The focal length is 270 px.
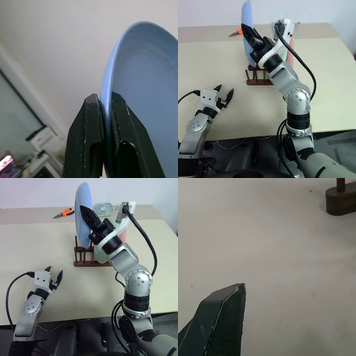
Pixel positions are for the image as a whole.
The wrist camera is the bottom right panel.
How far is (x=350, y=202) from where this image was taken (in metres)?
0.234

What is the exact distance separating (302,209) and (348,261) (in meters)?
0.098

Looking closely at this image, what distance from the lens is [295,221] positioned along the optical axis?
0.240m

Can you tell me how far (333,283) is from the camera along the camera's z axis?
163 millimetres

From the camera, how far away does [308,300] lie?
15.4 cm

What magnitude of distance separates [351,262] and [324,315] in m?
0.052

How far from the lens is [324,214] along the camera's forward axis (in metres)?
0.244

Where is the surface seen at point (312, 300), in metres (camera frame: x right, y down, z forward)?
(0.027, 0.019, 0.154)

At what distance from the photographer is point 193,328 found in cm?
7.1

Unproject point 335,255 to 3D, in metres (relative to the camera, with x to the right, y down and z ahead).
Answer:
(0.048, -0.008, 0.187)

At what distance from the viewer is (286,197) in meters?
0.287

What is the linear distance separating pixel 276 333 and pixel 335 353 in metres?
0.032

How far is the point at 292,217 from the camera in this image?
0.248 meters

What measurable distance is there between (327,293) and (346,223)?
0.091m

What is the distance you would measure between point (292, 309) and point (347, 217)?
12.0 centimetres

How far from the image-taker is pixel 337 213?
237 mm

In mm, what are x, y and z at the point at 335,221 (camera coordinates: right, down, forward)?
(60, -40, 230)
